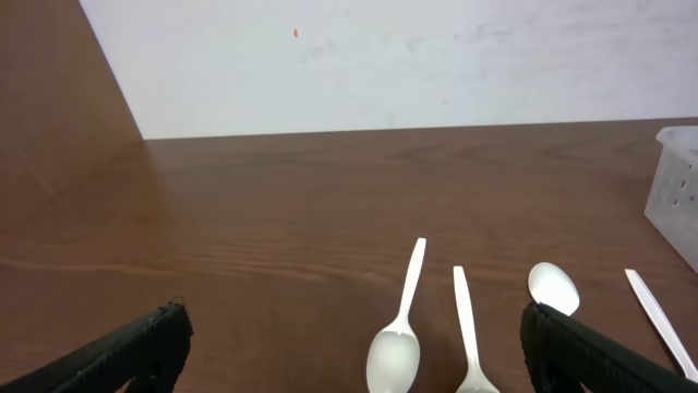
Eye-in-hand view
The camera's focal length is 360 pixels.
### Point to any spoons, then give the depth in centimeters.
395,349, 26.1 cm

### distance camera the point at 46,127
about 53.9 cm

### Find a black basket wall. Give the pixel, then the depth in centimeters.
I'd need a view that shows the black basket wall, and this one doesn't.

